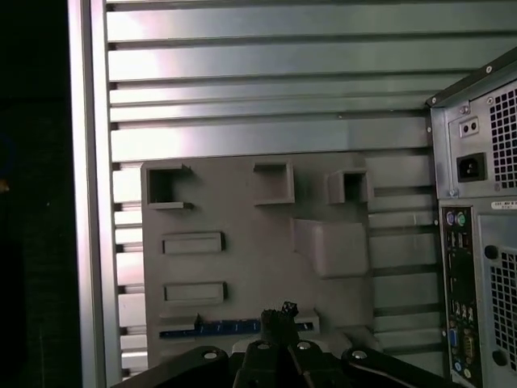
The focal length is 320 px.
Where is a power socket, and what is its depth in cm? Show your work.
Position in the image: (470, 167)
Opposite edges: (469, 155), (473, 181)
Apparent size = sqrt((473 - 469)^2 + (181 - 155)^2) = 26 px
Actual size ≈ 2.4 cm
Distance = focal length * actual size / apparent size = 320 * 2.4 / 26 = 29.5 cm
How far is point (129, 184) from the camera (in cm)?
30.9
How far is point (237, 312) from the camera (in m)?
0.302
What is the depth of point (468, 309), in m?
0.274
